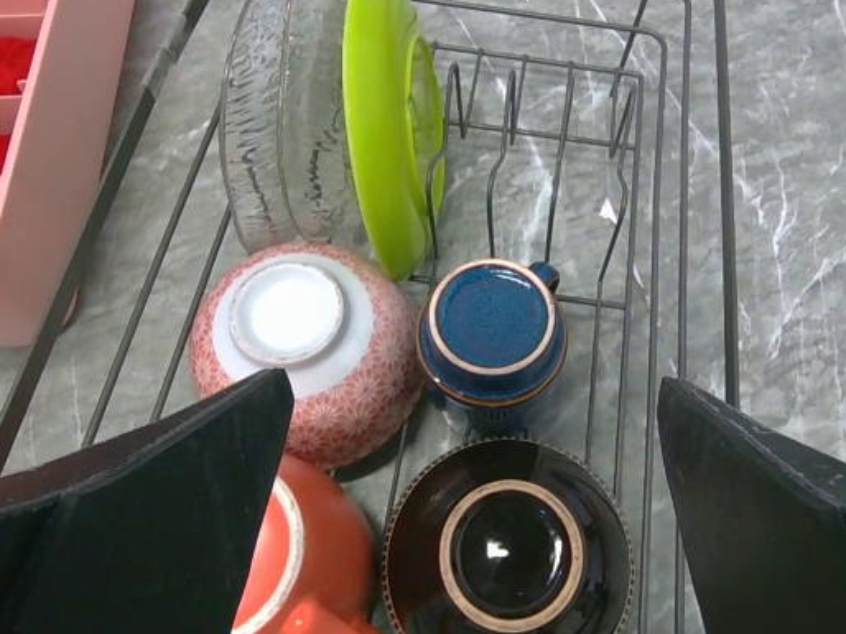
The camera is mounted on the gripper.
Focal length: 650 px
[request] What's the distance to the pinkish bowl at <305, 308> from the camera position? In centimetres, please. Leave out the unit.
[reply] 27.6
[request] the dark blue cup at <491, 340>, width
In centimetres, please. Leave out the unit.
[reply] 6.0
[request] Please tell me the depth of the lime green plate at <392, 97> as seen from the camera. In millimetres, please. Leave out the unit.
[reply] 267
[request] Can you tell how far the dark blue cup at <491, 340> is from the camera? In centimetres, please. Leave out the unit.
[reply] 25.1
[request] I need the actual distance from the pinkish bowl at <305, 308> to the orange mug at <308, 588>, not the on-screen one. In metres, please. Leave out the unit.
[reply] 0.120
